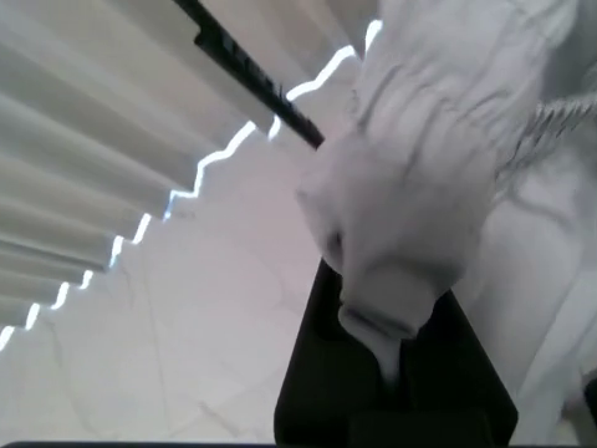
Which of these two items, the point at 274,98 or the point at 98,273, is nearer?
the point at 274,98

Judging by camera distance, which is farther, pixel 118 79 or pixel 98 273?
pixel 98 273

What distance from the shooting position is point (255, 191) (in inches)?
55.11

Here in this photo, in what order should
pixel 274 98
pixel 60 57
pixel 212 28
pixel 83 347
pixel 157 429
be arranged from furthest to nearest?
pixel 83 347 → pixel 157 429 → pixel 60 57 → pixel 274 98 → pixel 212 28

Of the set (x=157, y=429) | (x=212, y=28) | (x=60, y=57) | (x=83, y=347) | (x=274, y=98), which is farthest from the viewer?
(x=83, y=347)

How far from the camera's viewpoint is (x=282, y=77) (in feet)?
4.53

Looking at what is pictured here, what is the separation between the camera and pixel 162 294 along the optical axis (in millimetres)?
1480

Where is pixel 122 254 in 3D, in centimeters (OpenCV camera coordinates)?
(-69.2, 12.1, 166.7)

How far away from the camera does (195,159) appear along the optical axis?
5.016ft

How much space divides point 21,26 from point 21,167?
42.7cm

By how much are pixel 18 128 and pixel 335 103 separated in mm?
920

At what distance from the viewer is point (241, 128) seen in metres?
1.48

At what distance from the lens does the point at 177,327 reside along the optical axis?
139.2 centimetres

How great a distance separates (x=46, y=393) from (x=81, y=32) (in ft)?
4.43

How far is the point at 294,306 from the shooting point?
1178 millimetres

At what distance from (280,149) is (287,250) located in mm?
366

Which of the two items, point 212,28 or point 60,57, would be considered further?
point 60,57

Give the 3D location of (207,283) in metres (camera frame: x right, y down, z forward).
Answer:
(-0.301, 0.198, 1.387)

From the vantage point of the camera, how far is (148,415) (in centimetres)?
132.7

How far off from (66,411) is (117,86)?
3.870 ft

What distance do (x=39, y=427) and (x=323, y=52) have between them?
172.6 centimetres

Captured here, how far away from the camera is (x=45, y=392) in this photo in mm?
1647

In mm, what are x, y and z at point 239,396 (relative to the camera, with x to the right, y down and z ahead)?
(-167, 496, 1178)
